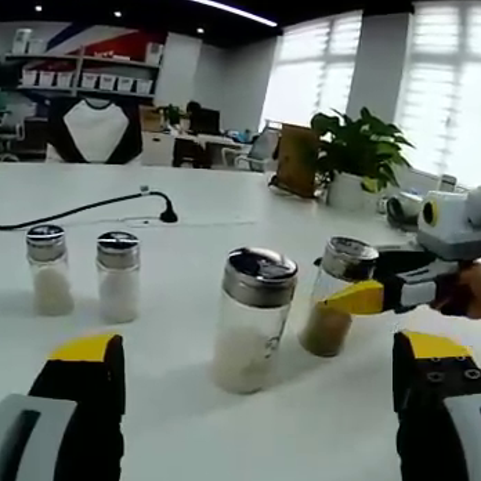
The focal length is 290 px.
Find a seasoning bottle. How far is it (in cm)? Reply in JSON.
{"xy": [259, 281], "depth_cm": 18.5}
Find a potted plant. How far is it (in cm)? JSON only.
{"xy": [360, 151], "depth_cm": 90.5}
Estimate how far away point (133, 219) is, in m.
0.540
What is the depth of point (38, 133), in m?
3.426
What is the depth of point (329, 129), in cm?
96.3
